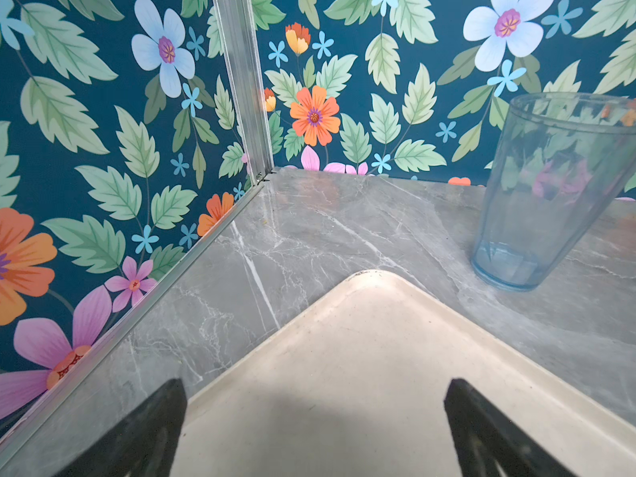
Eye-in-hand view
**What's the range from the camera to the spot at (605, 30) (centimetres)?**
Roughly 30.2 cm.

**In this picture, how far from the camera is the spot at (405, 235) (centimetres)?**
I'd say 31.5 cm.

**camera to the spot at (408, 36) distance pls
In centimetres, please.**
It's roughly 35.7 cm from the lens.

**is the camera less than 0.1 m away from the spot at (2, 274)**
Nope.

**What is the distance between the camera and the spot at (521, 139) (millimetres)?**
It's 181 mm away.

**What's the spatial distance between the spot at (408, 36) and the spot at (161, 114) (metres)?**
Approximately 0.328 m.

